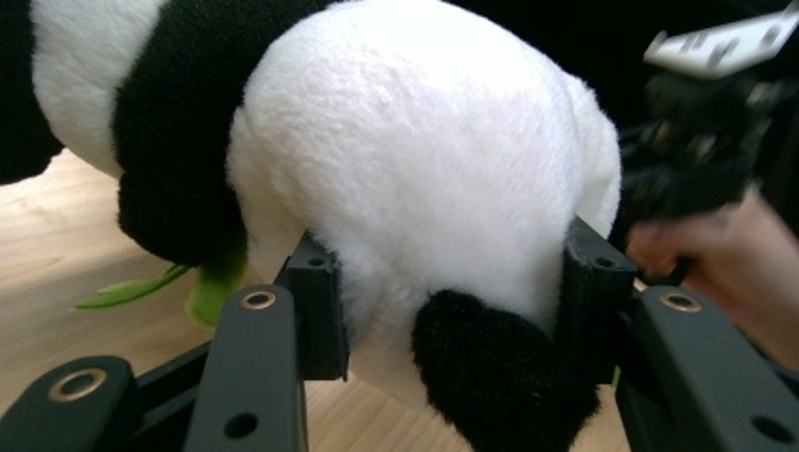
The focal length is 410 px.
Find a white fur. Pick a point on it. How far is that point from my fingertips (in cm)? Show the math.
Where the fingertips would meet: at (436, 233), depth ≈ 11.2 cm
White fur: at (424, 142), depth ≈ 7.9 cm
Ahead = object depth − fingertip depth = 7.9 − 11.2 = -3.3 cm
Right of the fingertips ≈ -0.5 cm
Down from the fingertips ≈ -1.8 cm
Straight-line distance = √(ahead² + right² + down²) = √((-3.3)² + (-0.5)² + (-1.8)²) = 3.8 cm
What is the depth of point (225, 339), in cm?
6.1
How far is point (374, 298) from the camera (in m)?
0.086
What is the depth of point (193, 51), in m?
0.118
